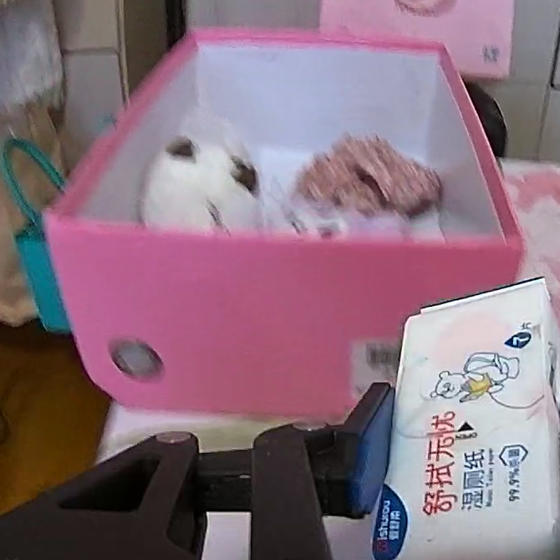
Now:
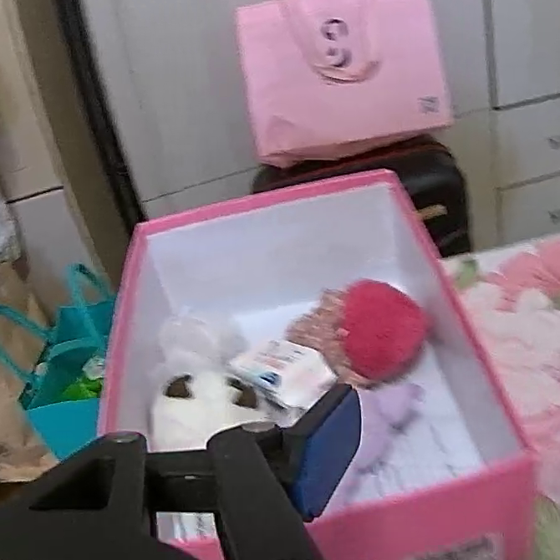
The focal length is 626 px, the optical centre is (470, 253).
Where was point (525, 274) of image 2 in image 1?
[545, 186]
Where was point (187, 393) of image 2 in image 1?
[191, 156]
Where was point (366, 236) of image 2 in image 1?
[403, 106]
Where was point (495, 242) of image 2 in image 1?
hidden
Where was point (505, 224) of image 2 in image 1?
hidden
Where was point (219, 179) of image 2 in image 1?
hidden
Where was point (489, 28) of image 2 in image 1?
out of view
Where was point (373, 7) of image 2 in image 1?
out of view
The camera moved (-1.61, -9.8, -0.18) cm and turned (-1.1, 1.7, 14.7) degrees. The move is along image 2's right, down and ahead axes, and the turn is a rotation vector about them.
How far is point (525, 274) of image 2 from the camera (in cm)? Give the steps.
Match in image 1: (545, 186)
Lens distortion: small
Corrected for the turn = (545, 186) rotated by (1.1, -1.7, -14.7) degrees = (506, 160)
Shift in y = 160 - 274 = -114 px
Pixels from centre = 160 - 253 = -93 px
Depth = (focal length * move down - pixels from centre * move ahead) / shift = (626 * (-9.8) - (-93) * (-0.18)) / (-114) = (-6134.8 - 16.74) / (-114) = -6151.54 / (-114) = 54.0 cm
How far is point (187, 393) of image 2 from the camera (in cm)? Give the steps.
Match in image 1: (191, 156)
Lens distortion: too large to triangulate
Depth ~ 32.6 cm
